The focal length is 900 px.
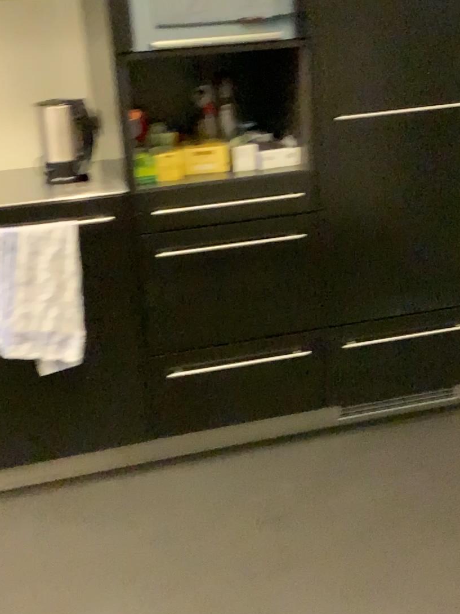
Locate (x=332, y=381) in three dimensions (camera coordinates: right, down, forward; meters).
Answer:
(0.34, 0.24, 2.95)

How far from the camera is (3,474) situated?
8.93ft

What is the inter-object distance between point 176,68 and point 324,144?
0.73m

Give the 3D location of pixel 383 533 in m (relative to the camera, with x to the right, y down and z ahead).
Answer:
(0.41, 0.61, 2.44)

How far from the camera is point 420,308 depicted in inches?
116

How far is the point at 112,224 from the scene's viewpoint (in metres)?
2.58

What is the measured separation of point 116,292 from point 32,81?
0.84 metres

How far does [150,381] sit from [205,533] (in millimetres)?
501

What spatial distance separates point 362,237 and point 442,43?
2.08ft

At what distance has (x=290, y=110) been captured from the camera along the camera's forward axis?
8.70 ft

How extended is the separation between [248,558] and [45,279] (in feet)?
3.08

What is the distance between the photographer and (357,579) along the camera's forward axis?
225cm

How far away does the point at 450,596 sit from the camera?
217 cm

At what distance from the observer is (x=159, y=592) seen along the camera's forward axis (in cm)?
226

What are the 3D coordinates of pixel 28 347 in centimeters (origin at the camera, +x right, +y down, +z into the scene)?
(-57, 11, 255)

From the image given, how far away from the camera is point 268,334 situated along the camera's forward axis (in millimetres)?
2818

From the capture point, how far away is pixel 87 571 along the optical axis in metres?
2.36
